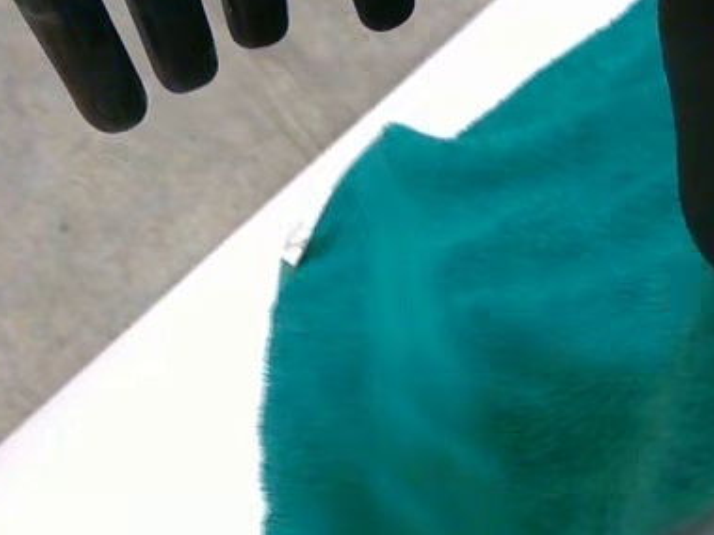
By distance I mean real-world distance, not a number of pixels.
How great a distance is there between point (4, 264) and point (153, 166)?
0.469 feet

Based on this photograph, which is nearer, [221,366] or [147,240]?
[221,366]

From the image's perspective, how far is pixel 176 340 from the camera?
0.516 meters

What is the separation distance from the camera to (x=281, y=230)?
1.861 ft

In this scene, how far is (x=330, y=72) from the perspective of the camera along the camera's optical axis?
68.3 centimetres

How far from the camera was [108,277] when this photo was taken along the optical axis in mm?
637

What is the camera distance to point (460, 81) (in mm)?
556

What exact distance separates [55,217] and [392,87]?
1.074 ft

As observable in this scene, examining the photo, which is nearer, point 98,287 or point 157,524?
point 157,524

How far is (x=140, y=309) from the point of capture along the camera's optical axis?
0.649 meters

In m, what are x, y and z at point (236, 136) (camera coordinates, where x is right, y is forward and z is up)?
(-0.108, 0.659, 0.118)

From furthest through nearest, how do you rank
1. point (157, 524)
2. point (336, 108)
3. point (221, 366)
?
point (336, 108) > point (221, 366) > point (157, 524)

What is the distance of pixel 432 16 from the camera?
2.340 feet

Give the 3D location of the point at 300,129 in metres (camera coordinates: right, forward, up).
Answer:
(-0.052, 0.680, 0.129)

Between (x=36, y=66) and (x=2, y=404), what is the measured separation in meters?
0.278

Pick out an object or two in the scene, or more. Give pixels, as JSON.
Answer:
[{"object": "small white label", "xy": [298, 247]}]

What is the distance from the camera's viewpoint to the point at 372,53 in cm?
69.6

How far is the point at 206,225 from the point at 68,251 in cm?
11.6
